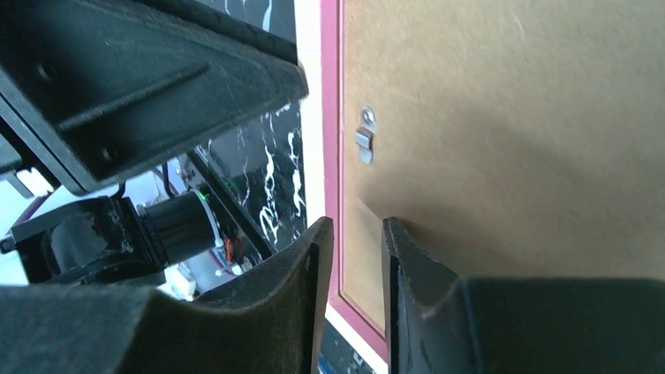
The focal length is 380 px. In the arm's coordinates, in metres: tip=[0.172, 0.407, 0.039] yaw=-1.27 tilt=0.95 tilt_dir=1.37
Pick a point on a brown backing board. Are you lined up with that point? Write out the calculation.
Brown backing board: pixel (549, 77)
Going straight down, the gripper lands at: (378, 215)
Gap right in the image ≈ 0.059 m
Gap up in the image ≈ 0.064 m
Image right, in the arm's axes = (cos(yaw), sin(yaw)) = (cos(-1.27), sin(-1.27)) = (0.296, -0.955)
Image up, in the arm's axes = (-sin(yaw), cos(yaw)) = (0.955, 0.296)
Move = gap right × image right + gap up × image up = 0.059 × (0.296, -0.955) + 0.064 × (0.955, 0.296) = (0.079, -0.037) m
Target = tip + move = (0.172, 0.407) + (0.079, -0.037) = (0.251, 0.370) m
Distance to move = √(0.079² + (-0.037)²) = 0.087 m
Lined up (within 0.02 m)? 0.087 ≥ 0.02, so no
